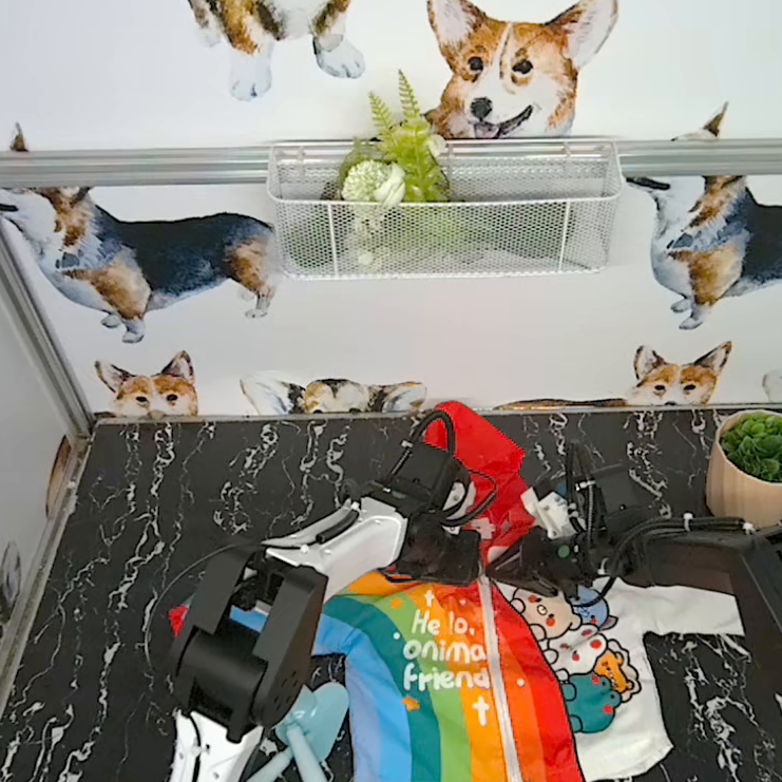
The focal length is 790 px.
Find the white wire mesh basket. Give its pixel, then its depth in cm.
(561, 216), 87.3 cm
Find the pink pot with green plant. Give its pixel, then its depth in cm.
(763, 465), 102.8 cm
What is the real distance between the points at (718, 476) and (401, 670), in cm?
49.1
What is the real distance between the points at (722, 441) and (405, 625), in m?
0.489
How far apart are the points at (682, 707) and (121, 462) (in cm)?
86.2
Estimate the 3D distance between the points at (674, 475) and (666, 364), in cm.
19.0
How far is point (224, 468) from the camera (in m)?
1.180
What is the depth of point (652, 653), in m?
0.971
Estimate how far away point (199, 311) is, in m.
1.132
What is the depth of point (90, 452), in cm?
122.5
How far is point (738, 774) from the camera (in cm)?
88.1
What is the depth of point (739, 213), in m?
1.043
